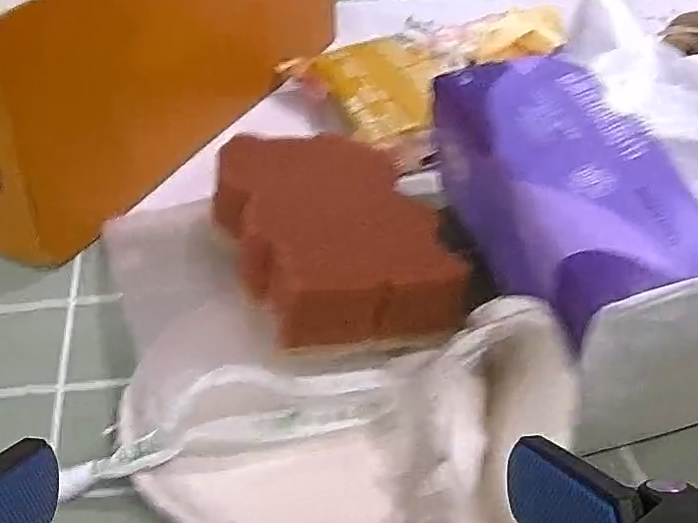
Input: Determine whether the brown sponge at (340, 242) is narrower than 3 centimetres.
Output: No
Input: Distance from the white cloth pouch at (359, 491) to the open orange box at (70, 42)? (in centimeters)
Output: About 20.4 centimetres
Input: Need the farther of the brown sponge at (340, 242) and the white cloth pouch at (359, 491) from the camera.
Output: The brown sponge
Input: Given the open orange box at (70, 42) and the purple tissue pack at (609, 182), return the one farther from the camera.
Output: The open orange box
